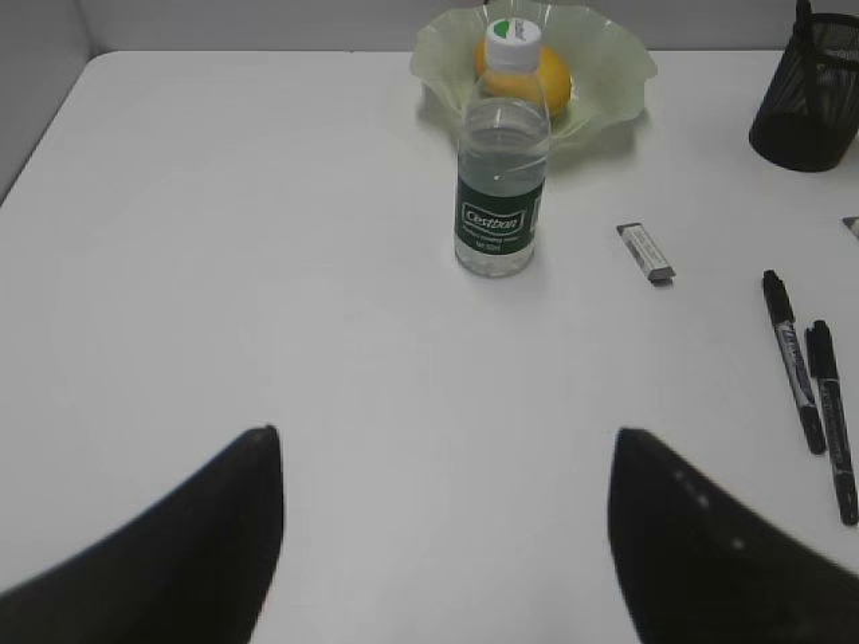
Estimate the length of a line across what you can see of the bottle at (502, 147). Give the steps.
Actual span ~ 5.5 cm
Edges: (459, 141), (547, 154)
Span in pixels = sqrt((547 - 459)**2 + (154 - 141)**2) = 89 px
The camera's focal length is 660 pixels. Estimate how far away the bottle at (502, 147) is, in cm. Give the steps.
Distance = focal length * actual span / span in pixels = 660 * 5.5 / 89 = 40.8 cm
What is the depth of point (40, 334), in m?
0.436
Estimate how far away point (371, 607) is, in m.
0.328
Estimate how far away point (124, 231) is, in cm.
50.2
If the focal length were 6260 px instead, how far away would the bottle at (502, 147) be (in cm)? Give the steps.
Distance = focal length * actual span / span in pixels = 6260 * 5.5 / 89 = 386.9 cm
